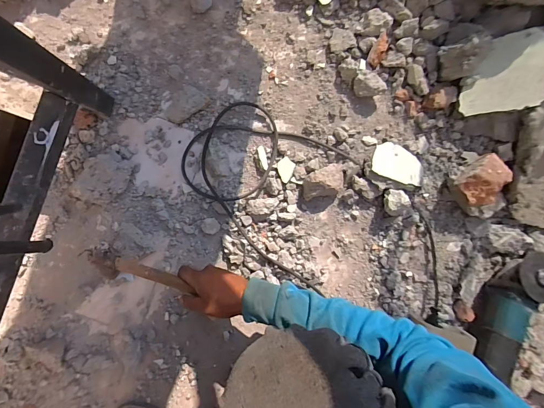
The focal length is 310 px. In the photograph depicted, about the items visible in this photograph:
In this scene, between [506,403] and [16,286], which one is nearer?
[506,403]

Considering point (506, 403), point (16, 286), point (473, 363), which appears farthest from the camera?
point (16, 286)

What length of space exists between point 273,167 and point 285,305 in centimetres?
25.6

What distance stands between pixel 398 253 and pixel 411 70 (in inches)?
13.73

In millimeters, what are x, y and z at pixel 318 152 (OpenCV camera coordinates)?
(87, -101, 610)

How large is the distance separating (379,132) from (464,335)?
0.41 m

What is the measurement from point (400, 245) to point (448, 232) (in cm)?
10.1

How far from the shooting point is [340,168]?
595 mm

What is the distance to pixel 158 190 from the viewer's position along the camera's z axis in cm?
57.5

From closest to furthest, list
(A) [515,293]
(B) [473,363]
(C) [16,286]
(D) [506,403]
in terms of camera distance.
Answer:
(D) [506,403]
(B) [473,363]
(C) [16,286]
(A) [515,293]

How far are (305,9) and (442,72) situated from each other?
281 mm

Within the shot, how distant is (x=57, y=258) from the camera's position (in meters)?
0.55

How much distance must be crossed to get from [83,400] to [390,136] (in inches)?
30.03

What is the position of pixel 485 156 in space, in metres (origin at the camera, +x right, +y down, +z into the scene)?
(0.392, -0.091, 0.623)

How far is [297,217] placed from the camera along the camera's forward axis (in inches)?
24.27

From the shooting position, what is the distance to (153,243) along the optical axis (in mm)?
578

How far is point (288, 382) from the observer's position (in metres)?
0.24

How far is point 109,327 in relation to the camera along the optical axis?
576mm

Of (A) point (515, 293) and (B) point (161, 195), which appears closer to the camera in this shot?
(B) point (161, 195)

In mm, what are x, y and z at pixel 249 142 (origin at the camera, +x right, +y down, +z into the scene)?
(-45, -118, 592)

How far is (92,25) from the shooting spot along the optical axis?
0.53m

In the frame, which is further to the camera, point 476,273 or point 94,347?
point 476,273

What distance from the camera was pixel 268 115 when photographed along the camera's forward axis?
588 mm
